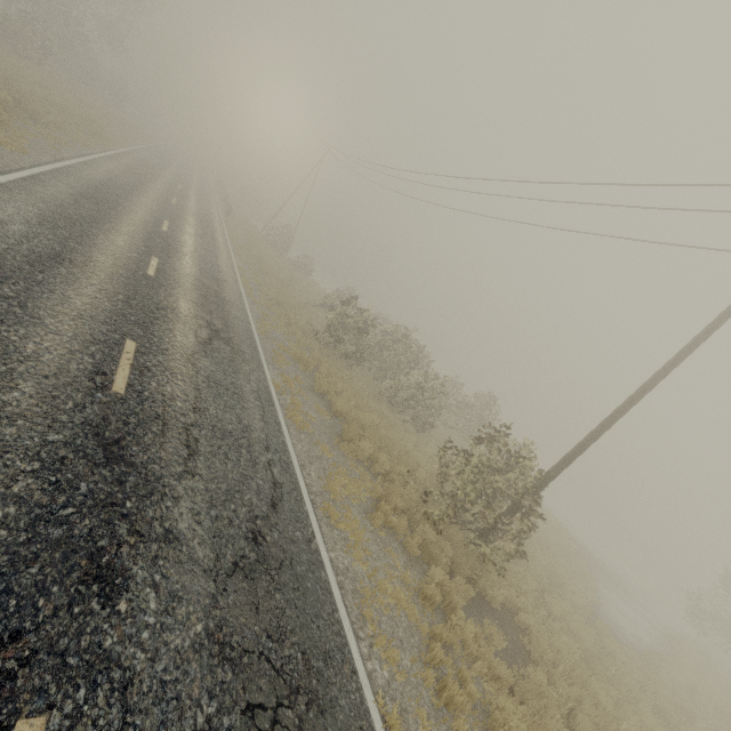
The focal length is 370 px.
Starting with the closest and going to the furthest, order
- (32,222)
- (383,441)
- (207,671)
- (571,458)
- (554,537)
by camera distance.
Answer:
1. (207,671)
2. (32,222)
3. (571,458)
4. (383,441)
5. (554,537)

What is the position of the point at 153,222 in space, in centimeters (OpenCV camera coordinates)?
(-857, -580, 1479)

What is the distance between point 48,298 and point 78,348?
1398 millimetres

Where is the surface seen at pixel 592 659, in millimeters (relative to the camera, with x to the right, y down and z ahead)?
(6237, 8091, 10055)

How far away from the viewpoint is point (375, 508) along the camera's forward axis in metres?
9.05

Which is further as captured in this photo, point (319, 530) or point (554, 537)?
point (554, 537)

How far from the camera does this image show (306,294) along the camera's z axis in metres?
26.6

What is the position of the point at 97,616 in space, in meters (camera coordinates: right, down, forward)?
(-2.43, 2.27, 3.31)

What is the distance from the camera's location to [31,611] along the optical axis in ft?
9.95

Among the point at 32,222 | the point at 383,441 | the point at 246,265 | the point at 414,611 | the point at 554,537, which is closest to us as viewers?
the point at 414,611

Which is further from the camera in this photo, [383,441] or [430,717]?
[383,441]

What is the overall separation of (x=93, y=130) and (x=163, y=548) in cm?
2729

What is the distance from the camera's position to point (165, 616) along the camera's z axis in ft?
12.1

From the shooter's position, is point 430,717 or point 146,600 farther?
point 430,717

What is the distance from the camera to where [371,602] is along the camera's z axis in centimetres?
632

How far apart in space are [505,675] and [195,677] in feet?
20.3

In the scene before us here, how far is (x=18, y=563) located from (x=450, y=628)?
23.0 ft

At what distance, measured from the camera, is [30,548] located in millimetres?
3371

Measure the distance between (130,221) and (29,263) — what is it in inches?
279

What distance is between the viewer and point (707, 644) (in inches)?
1120

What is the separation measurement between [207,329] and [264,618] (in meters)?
7.60
